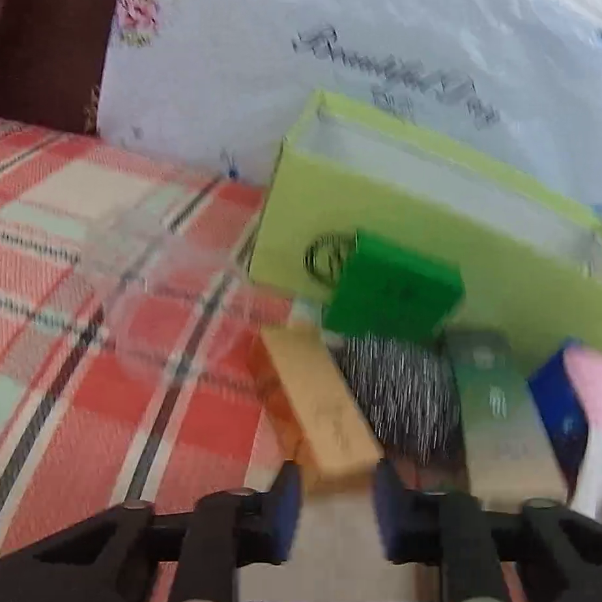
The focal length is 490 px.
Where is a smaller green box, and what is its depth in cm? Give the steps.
Position in the image: (394, 292)
Edges: (340, 277), (444, 317)
Apparent span = √((444 - 340)² + (317 - 277)²) = 111 px
True span ≈ 6.1 cm
Distance = focal length · true span / apparent span = 490 · 6.1 / 111 = 26.9 cm
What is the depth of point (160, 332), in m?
0.231
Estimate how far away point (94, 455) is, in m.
0.174
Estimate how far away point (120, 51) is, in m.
0.316
